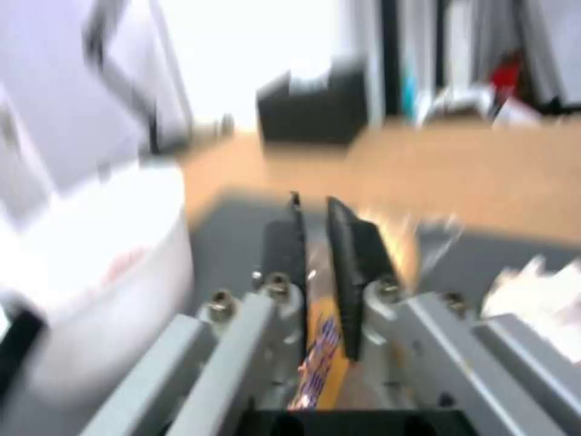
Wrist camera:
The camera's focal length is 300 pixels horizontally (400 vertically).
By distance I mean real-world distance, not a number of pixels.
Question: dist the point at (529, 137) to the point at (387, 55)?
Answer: 339 mm

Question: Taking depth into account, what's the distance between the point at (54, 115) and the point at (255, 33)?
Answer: 654 mm

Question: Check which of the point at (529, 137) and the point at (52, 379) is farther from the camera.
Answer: The point at (529, 137)

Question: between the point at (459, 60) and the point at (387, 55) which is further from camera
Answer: The point at (459, 60)

